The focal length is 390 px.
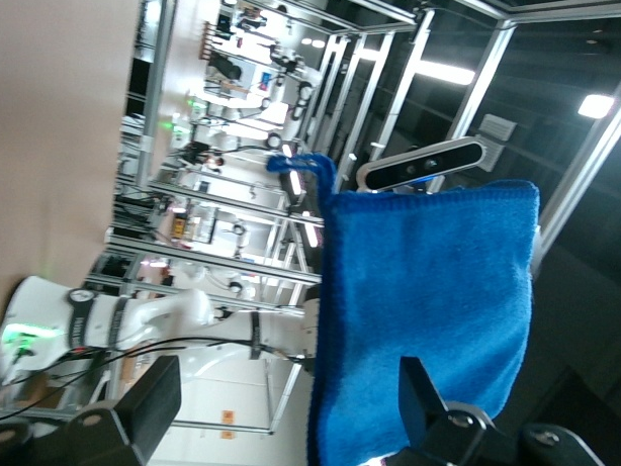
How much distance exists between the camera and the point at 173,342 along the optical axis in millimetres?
808

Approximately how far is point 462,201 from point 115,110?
1265 millimetres

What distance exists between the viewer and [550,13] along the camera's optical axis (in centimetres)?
103.6

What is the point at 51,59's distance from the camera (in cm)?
71.5

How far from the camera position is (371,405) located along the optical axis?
0.17 meters

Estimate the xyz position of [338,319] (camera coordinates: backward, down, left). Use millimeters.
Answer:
(-156, 35, -11)

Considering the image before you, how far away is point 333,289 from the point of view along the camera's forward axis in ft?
0.51

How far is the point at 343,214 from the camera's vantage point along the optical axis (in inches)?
5.90

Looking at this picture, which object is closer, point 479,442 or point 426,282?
point 479,442

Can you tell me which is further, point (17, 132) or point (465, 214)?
point (17, 132)

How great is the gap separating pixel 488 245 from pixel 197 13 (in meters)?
2.76

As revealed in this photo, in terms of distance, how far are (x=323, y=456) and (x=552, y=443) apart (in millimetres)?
102

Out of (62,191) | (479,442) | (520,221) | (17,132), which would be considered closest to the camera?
(479,442)

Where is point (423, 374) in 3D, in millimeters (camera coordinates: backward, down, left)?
(-133, 48, -39)

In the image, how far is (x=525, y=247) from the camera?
0.19 meters

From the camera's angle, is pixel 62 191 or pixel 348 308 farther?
pixel 62 191

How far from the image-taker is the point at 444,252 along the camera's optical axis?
169mm

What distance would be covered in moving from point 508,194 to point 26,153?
805 millimetres

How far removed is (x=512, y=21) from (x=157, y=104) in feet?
4.99

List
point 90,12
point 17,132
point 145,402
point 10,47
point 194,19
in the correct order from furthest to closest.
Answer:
point 194,19, point 90,12, point 17,132, point 10,47, point 145,402

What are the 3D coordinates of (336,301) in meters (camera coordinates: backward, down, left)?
(-0.155, 0.027, -0.010)

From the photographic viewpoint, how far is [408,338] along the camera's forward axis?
168 mm

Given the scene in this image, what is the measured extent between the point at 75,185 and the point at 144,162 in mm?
1102
